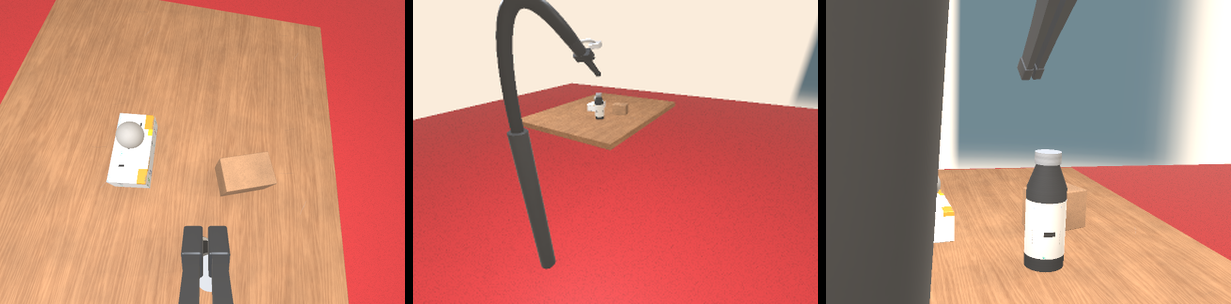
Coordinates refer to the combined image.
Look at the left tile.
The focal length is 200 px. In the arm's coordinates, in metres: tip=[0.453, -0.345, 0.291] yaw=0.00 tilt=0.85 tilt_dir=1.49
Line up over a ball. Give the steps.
Ball: pixel (130, 135)
Spot straight below the gripper: (192, 228)
Offset right in the image ~ -0.090 m
Offset up in the image ~ 0.122 m
Image right, in the arm's axes = (cos(yaw), sin(yaw)) = (cos(0.00), sin(0.00)) = (1.000, 0.000)
Image up, in the arm's axes = (-sin(yaw), cos(yaw)) = (0.000, 1.000)
Move = offset right * image right + offset up * image up = -0.090 * (1.000, 0.000) + 0.122 * (0.000, 1.000) = (-0.090, 0.122) m
Target = tip + move = (0.453, -0.345) + (-0.090, 0.122) = (0.363, -0.223) m
Length of the move = sqrt((-0.090)**2 + 0.122**2) = 0.152 m
Already lined up (within 0.02 m)? 0.152 >= 0.02, so no
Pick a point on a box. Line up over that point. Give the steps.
Box: pixel (244, 173)
Spot straight below the gripper: (192, 228)
Offset right in the image ~ 0.074 m
Offset up in the image ~ 0.076 m
Image right, in the arm's axes = (cos(yaw), sin(yaw)) = (cos(0.00), sin(0.00)) = (1.000, 0.000)
Image up, in the arm's axes = (-sin(yaw), cos(yaw)) = (0.000, 1.000)
Move = offset right * image right + offset up * image up = 0.074 * (1.000, 0.000) + 0.076 * (0.000, 1.000) = (0.074, 0.076) m
Target = tip + move = (0.453, -0.345) + (0.074, 0.076) = (0.527, -0.269) m
Length of the move = sqrt(0.074**2 + 0.076**2) = 0.106 m
Already lined up (within 0.02 m)? 0.106 >= 0.02, so no
